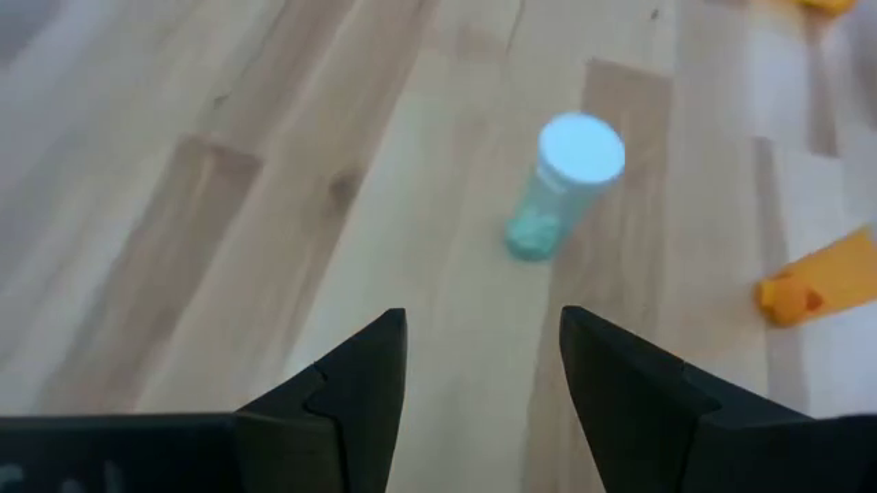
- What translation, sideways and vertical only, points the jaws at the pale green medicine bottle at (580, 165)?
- Just 30 millimetres right and 35 millimetres up.
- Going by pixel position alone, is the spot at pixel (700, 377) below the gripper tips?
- Yes.
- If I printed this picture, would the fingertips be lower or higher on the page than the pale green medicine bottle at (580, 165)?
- The fingertips are lower in the picture.
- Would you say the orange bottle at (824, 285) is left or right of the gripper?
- Right, that's it.
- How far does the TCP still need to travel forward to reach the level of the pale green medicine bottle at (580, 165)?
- That'd be 34 millimetres.
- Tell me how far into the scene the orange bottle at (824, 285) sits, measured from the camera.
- Around 155 millimetres.
